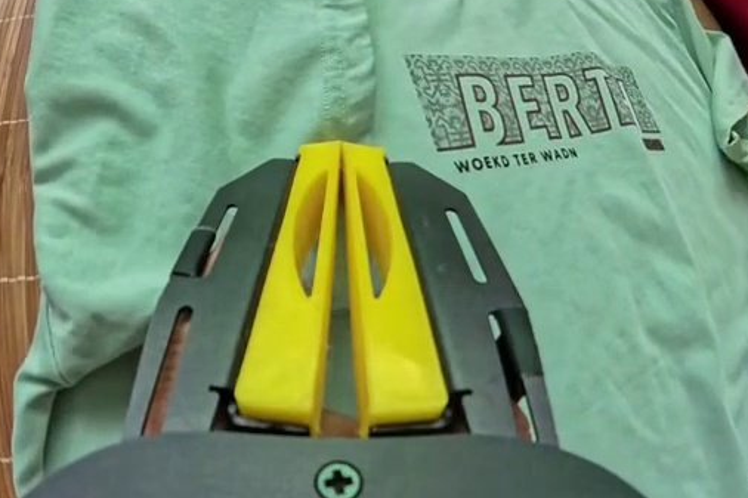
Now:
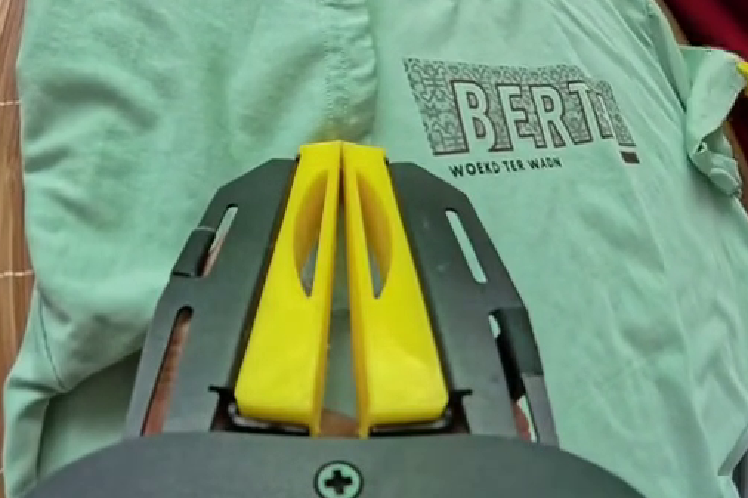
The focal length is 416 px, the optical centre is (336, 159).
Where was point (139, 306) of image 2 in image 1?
[135, 305]
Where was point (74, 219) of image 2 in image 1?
[78, 225]
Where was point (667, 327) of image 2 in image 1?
[695, 323]
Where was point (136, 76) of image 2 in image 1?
[136, 88]
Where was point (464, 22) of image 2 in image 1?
[471, 15]
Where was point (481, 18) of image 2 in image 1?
[488, 9]
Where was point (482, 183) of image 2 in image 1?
[490, 178]
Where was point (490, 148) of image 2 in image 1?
[498, 141]
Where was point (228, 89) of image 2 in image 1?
[226, 95]
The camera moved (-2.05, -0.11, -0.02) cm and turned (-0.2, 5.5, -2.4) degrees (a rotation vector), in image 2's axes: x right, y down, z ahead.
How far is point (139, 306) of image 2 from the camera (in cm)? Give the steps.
Same point in image 1: (135, 305)
Lens distortion: too large to triangulate
Depth by eye ≈ 12.9 cm
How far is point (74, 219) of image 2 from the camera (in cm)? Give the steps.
Same point in image 1: (78, 225)
Lens distortion: too large to triangulate
Depth by eye ≈ 14.0 cm
